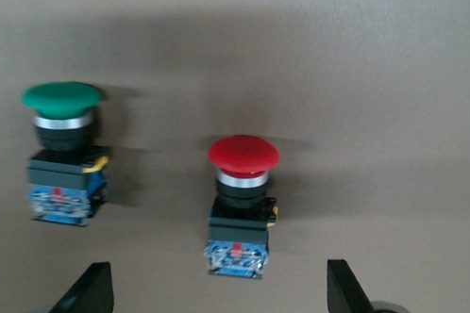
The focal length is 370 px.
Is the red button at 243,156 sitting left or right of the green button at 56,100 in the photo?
Right.
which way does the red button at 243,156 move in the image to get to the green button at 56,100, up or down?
Up.
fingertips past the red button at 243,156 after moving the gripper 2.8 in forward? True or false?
True.
